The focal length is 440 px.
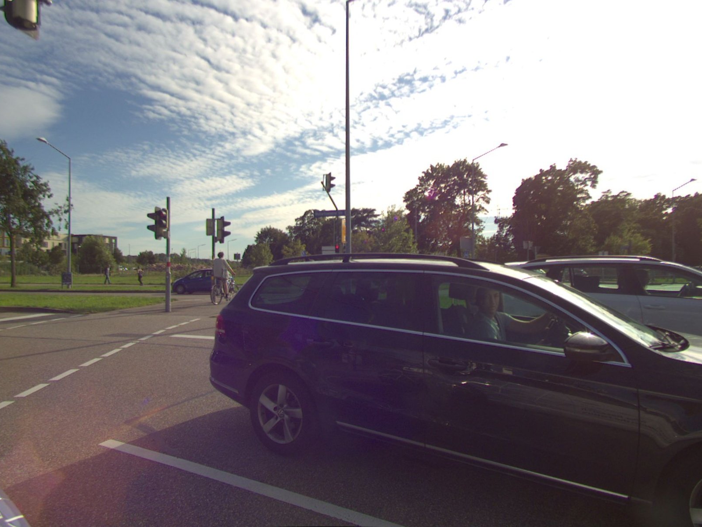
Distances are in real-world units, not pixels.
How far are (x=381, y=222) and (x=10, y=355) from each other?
34.4 m

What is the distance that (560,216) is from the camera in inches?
2280

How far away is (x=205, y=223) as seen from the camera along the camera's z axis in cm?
1621

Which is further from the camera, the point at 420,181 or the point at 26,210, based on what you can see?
the point at 420,181

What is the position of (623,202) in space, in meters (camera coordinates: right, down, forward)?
(48.83, -10.70, 81.61)

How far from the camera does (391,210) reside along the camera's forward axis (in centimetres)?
3936

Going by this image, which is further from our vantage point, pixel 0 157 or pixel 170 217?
pixel 0 157

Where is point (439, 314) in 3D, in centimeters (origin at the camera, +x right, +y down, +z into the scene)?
(79, 45, 401)

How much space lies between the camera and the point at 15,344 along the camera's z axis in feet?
26.8

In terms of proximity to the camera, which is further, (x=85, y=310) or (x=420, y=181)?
(x=420, y=181)

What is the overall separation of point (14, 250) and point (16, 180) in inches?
213

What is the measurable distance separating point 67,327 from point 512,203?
219ft

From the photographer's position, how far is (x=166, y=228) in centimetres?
1307

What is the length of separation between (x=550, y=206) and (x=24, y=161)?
196ft

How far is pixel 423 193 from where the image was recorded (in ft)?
253

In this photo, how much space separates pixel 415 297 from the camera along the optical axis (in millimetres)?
3004

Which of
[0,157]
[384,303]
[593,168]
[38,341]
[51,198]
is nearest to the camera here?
[384,303]

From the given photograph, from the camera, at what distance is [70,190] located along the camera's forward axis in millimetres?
31253

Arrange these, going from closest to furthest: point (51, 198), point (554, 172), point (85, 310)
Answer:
point (85, 310)
point (51, 198)
point (554, 172)

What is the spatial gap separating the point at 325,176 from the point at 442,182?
179 feet

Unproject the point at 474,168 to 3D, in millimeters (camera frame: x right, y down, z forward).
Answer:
(21001, -15677, 75653)

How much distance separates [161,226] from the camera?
42.7 ft

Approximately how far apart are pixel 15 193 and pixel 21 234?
3.92 m
